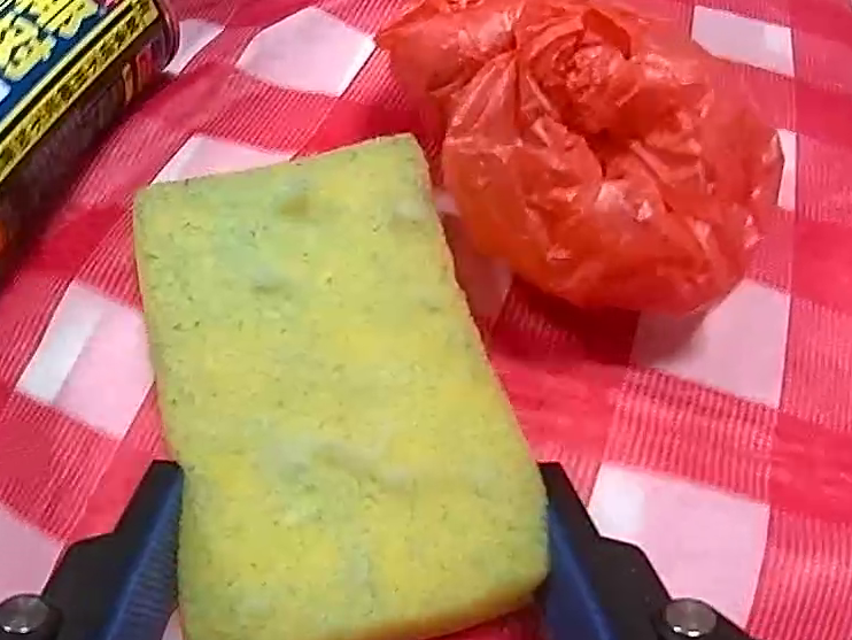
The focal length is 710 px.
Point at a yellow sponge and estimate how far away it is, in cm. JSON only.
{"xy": [341, 424], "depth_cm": 11.0}
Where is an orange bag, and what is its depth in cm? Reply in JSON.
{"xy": [609, 160], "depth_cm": 12.1}
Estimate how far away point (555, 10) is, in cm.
12.9
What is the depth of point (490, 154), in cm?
12.6
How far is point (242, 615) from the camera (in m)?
0.096
